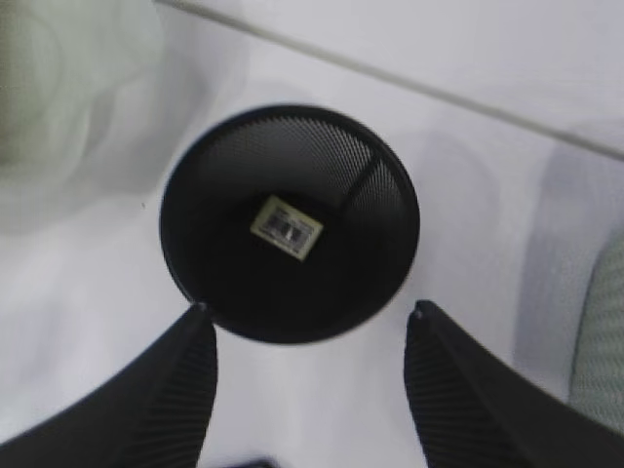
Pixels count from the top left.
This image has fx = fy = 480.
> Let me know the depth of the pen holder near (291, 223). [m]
0.244m
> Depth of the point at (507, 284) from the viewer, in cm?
25.7cm
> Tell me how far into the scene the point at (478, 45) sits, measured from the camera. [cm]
30.1cm
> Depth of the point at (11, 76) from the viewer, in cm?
26.7cm
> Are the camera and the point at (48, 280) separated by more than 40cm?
No
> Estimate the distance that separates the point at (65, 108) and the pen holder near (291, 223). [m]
0.140m
